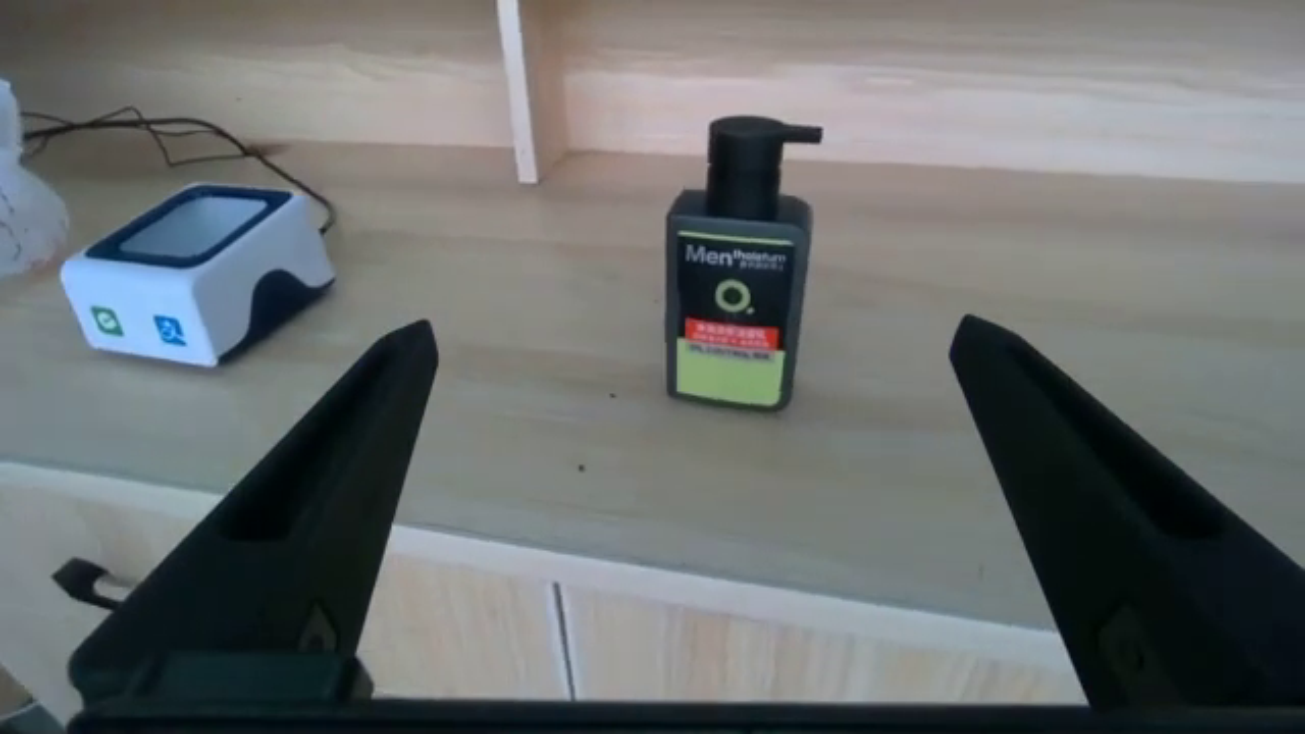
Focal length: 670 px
Operator: Longest side of the bottle at pixel <737, 225> — how long?
Robot: approximately 5.3 inches
Operator: Width across the bottle at pixel <737, 225>, please.
Robot: approximately 2.3 inches
Operator: Tell me the distance from the viewpoint to the bottle at pixel <737, 225>.
Robot: approximately 11.0 inches
